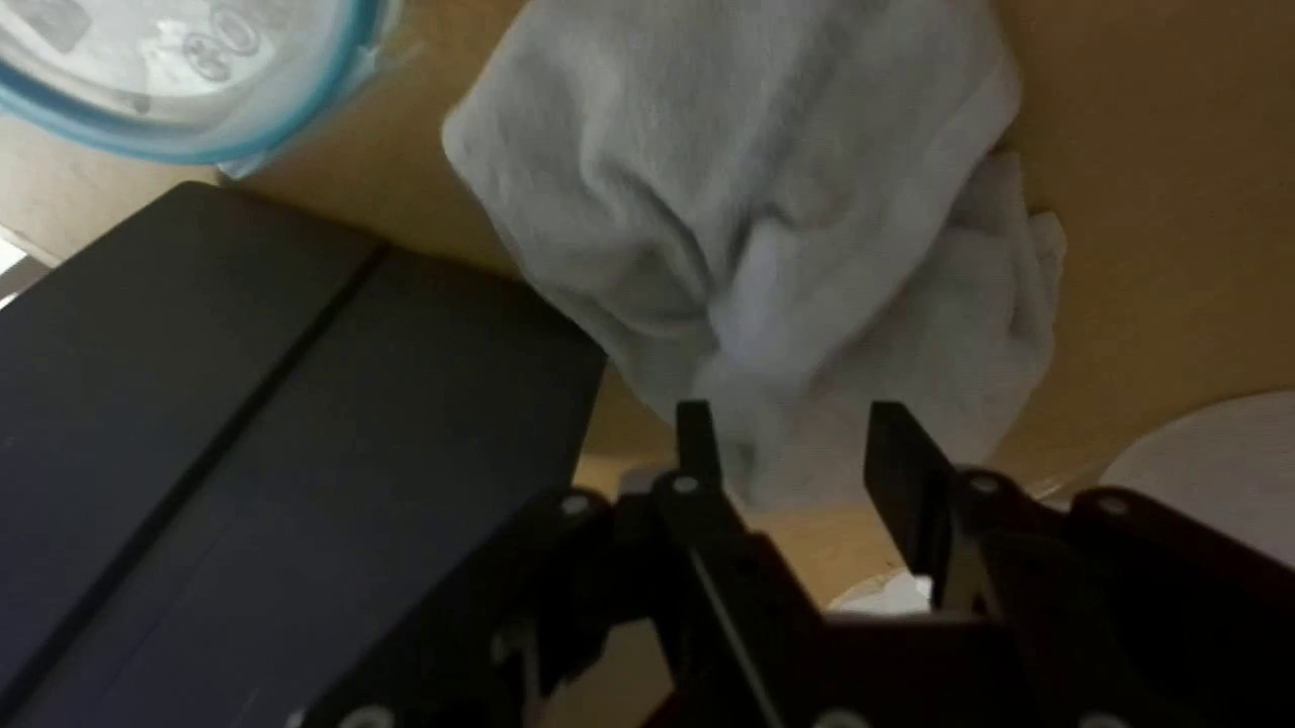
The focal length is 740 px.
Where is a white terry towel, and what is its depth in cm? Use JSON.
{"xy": [716, 153], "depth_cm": 20.8}
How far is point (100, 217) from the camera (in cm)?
33.4
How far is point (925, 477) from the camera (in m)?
0.14
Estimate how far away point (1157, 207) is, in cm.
24.5
